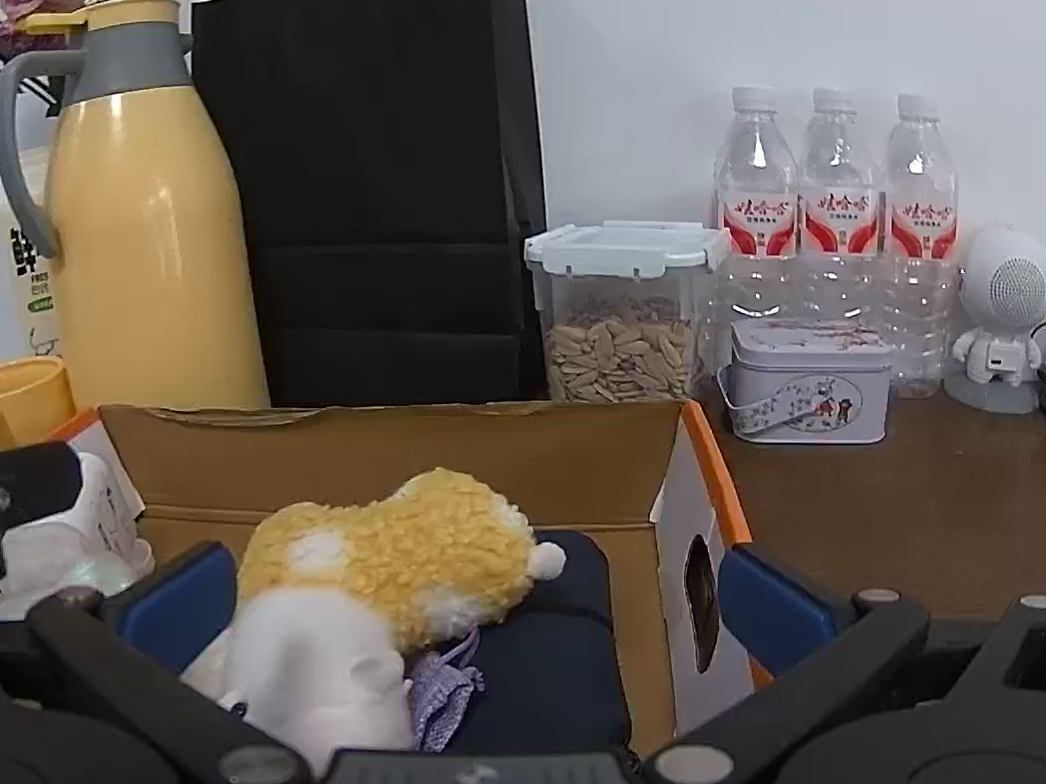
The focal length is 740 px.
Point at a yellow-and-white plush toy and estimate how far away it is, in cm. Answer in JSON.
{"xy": [442, 556], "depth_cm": 23.2}
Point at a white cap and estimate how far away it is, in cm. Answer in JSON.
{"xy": [913, 105], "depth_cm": 44.6}
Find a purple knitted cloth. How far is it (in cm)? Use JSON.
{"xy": [442, 690], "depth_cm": 20.6}
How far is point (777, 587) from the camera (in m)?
0.110
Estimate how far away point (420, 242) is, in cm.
49.7
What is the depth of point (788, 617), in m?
0.105
